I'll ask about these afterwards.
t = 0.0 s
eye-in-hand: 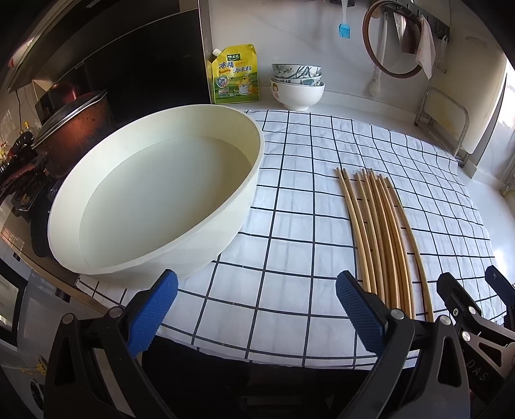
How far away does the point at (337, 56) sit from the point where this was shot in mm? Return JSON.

{"value_mm": 370}

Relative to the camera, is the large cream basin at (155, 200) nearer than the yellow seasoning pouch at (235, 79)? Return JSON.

{"value": true}

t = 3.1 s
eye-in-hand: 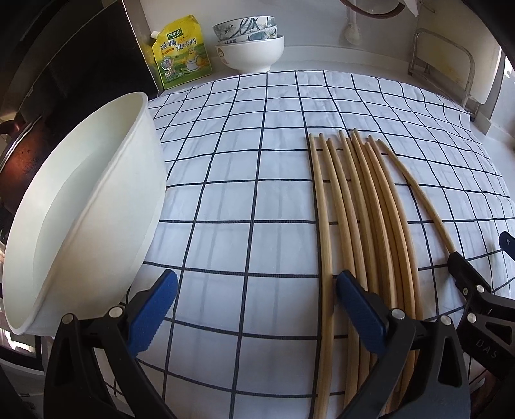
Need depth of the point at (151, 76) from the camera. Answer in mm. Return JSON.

{"value_mm": 308}

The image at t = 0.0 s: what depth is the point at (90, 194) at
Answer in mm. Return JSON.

{"value_mm": 229}

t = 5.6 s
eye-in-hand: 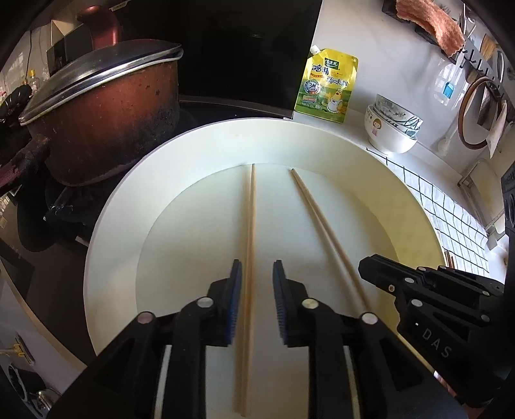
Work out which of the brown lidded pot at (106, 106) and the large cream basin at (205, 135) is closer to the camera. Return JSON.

{"value": "brown lidded pot"}

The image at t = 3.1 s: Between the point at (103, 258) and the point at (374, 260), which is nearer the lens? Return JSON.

{"value": "point at (103, 258)"}

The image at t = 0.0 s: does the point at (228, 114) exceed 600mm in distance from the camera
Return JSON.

{"value": false}

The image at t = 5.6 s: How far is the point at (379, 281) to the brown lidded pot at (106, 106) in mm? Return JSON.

{"value_mm": 231}

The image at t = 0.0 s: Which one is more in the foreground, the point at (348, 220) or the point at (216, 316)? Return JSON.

{"value": "point at (216, 316)"}

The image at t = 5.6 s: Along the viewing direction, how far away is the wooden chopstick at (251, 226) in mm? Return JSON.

{"value_mm": 171}

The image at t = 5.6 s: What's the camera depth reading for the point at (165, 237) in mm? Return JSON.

{"value_mm": 154}

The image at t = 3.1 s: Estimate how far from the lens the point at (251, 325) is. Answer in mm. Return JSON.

{"value_mm": 104}

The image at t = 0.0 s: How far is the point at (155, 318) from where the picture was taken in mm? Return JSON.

{"value_mm": 75}

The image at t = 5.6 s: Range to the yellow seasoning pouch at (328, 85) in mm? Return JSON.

{"value_mm": 347}

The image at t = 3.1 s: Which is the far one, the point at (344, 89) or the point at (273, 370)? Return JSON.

{"value": "point at (344, 89)"}

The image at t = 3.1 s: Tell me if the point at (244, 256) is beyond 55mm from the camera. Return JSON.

{"value": true}

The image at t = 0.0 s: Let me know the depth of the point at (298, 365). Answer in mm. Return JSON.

{"value_mm": 123}

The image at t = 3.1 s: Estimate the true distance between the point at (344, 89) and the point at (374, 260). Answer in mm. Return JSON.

{"value_mm": 259}

